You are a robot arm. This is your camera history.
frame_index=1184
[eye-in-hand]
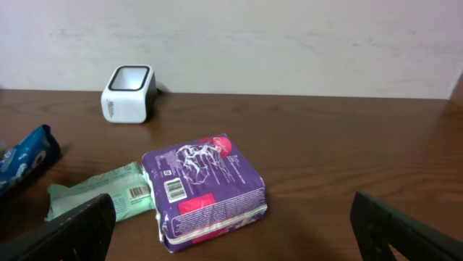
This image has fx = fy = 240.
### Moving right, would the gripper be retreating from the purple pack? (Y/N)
Y

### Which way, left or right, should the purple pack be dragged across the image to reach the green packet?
left

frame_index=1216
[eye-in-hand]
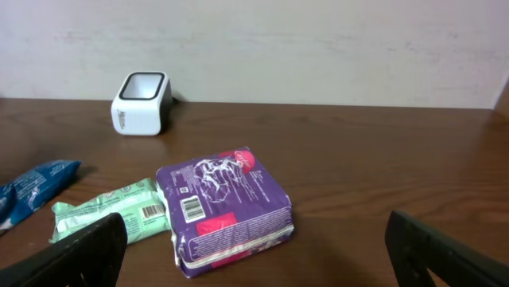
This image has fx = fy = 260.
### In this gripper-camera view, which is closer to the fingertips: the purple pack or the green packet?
purple pack

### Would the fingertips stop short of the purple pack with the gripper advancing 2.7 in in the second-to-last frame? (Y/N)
Y

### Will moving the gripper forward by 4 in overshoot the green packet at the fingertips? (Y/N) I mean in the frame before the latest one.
N

